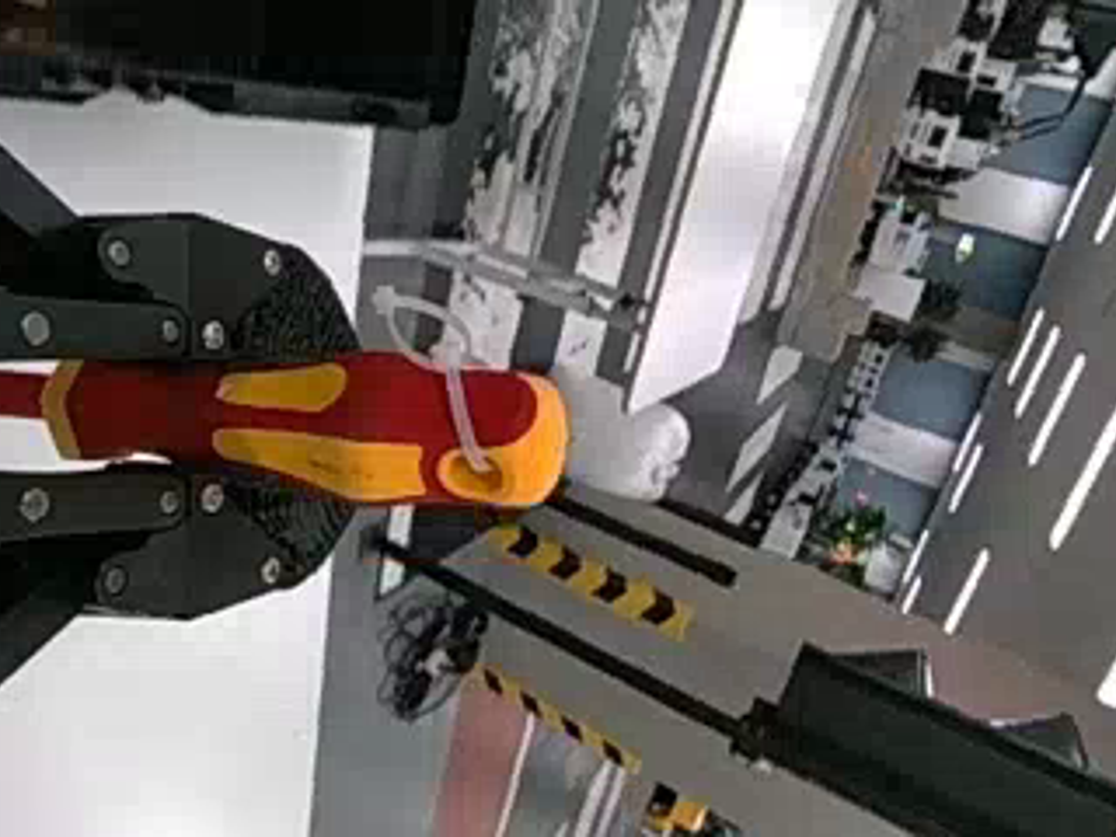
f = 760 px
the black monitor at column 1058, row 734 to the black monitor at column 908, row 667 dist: 35.5cm
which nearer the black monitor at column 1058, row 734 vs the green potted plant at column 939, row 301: the black monitor
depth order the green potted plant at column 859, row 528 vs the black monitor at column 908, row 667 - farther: the green potted plant
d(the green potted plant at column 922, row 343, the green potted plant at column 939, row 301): 72.4cm
